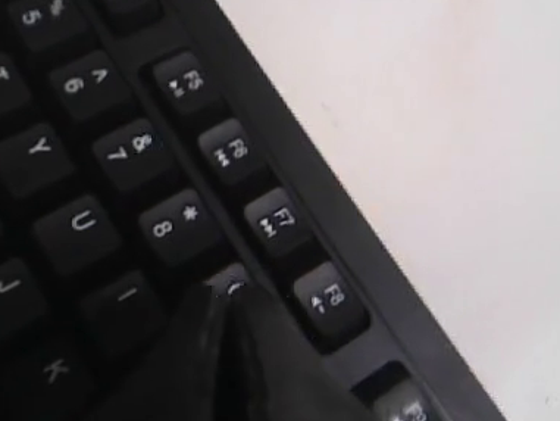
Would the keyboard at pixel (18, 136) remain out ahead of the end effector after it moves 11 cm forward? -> Nope
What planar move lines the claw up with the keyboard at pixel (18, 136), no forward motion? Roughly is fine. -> 4 cm to the left; 3 cm up
